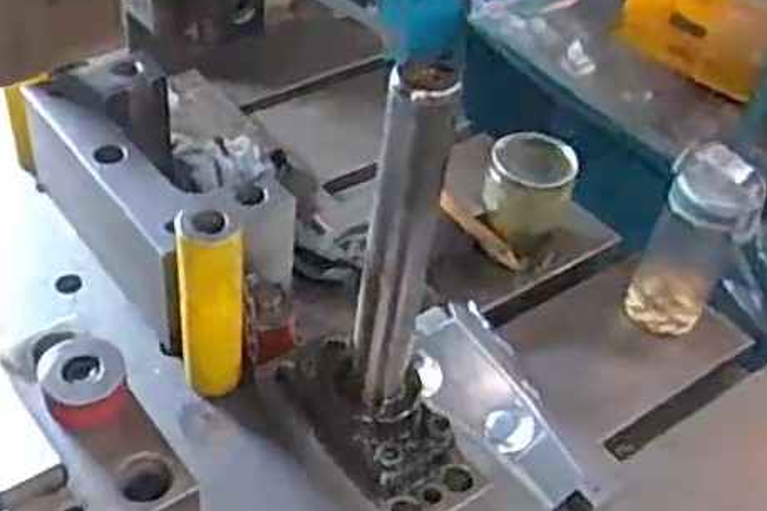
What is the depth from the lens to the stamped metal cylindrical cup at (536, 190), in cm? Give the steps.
Edges: (529, 132), (529, 247)
Physical size across the view ≈ 11.1 cm
Size in pixels = 247 - 132 = 115 px
Focal length ≈ 940 px
Distance from the camera = focal length × physical size / size in pixels = 940 × 11.1 / 115 = 90.7 cm
